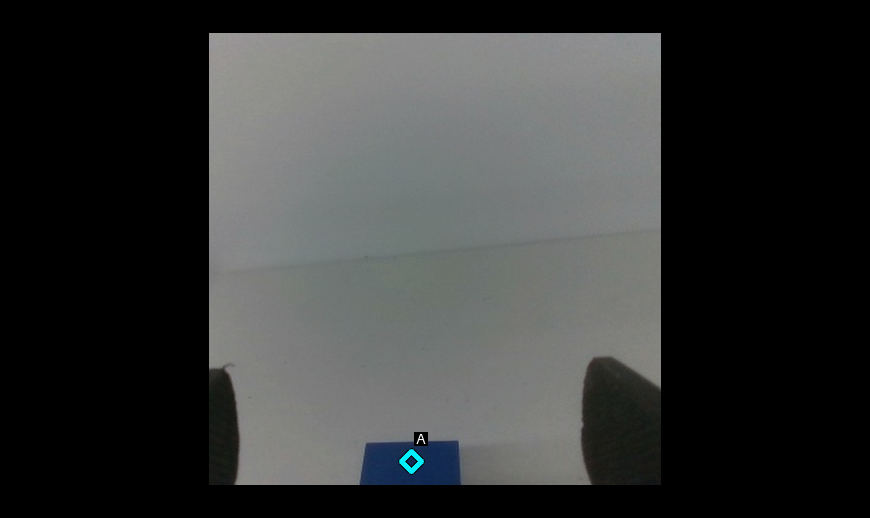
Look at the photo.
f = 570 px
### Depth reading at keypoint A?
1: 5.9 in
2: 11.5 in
2

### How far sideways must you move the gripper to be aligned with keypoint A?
Right 0.3 in.

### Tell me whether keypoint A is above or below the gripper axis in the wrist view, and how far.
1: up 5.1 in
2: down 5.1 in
2

